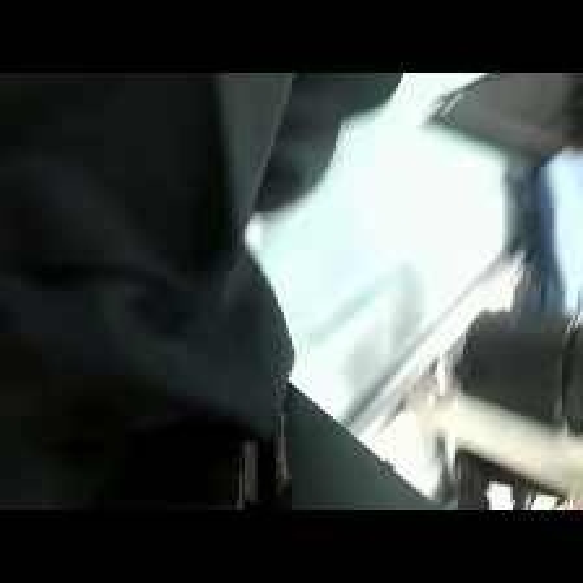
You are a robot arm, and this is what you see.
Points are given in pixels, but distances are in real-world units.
How far is the spot at pixel [430, 214] from the spot at pixel [402, 298]?
7.4 cm

Q: distance between the spot at pixel [446, 493] and the spot at pixel [391, 219]?
23.0 cm

Work out how far the spot at pixel [446, 493] is from the camera's viewpoint.
49.8 cm

How far does the camera sit from the spot at pixel [451, 173]?
49.1 cm

How far away from the viewer does the spot at pixel [394, 433] sit?
43.1 cm

Need depth of the spot at pixel [430, 214] from the camera.
46.6 cm

How far does the spot at pixel [425, 292] lie from the point of view of this shot?
46.6 cm

